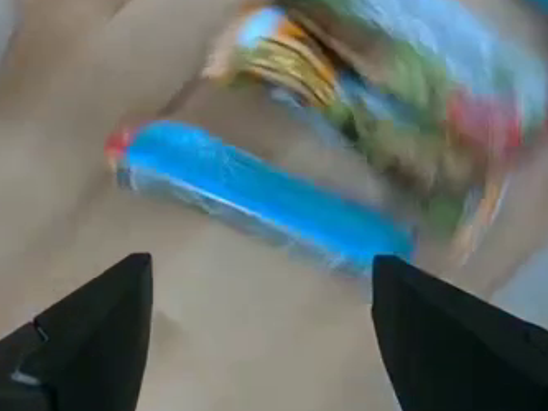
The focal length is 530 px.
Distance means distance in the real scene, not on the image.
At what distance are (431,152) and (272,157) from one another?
6.2 cm

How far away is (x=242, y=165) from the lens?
7.97 inches

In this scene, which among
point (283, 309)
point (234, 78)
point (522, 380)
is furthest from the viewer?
point (283, 309)

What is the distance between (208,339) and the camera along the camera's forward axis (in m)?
0.242

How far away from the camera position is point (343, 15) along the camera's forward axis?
0.635 ft

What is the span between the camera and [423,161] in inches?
8.03

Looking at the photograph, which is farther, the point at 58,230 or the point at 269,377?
the point at 269,377

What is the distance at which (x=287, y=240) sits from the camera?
0.210 m

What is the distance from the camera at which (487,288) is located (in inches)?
9.70

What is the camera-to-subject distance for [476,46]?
0.209 metres

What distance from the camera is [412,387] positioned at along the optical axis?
9.2 centimetres

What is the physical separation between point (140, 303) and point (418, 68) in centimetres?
15.0

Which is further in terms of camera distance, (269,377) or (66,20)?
(269,377)

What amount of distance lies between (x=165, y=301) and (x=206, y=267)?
2.5cm

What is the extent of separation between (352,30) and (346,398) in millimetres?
164

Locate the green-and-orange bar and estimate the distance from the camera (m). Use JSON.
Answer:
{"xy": [402, 92], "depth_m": 0.202}

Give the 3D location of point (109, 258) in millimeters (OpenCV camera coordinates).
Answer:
(-73, 24, 229)

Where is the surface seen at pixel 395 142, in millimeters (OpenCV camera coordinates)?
(44, -23, 200)
